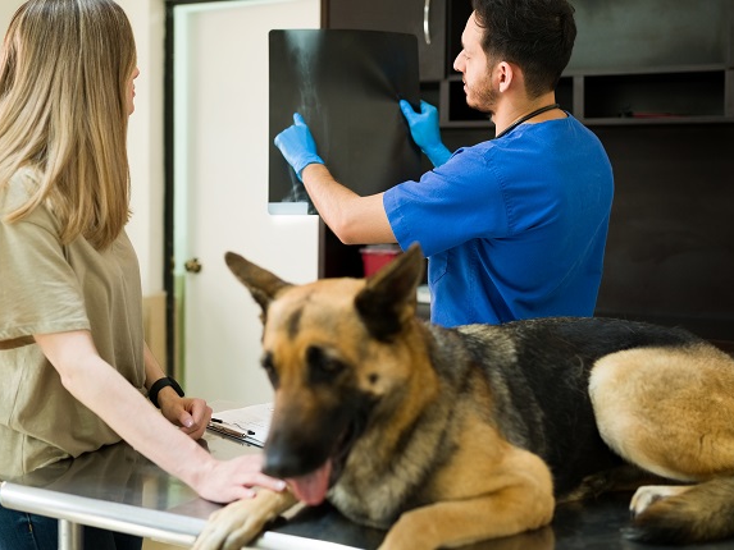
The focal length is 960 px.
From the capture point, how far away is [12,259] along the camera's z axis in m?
1.37

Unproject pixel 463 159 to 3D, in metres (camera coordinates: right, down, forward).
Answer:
(0.18, -0.22, 1.79)

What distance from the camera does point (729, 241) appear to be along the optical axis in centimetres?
355

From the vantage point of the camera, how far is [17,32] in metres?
1.52

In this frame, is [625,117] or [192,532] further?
[625,117]

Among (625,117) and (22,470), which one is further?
(625,117)

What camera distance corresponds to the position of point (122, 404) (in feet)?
4.50

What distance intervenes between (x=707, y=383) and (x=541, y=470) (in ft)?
1.00

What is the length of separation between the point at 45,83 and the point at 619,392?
3.23ft

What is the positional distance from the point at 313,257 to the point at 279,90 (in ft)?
7.28

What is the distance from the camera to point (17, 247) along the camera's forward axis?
4.52ft

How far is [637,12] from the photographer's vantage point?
141 inches

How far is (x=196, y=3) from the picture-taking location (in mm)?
4380

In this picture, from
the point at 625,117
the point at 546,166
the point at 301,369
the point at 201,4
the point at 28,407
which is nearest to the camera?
the point at 301,369

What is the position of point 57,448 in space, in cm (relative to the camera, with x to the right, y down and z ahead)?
(-50, 28, 154)

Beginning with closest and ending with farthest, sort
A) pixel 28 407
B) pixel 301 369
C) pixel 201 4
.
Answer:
pixel 301 369 < pixel 28 407 < pixel 201 4

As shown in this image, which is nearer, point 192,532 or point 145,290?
point 192,532

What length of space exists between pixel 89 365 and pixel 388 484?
1.56 feet

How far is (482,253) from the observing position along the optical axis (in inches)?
73.1

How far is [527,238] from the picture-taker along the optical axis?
1.79 metres

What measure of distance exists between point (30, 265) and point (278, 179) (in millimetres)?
759

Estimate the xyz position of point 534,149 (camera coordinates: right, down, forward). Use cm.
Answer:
(31, -23, 177)

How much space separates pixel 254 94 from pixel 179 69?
1.38 feet
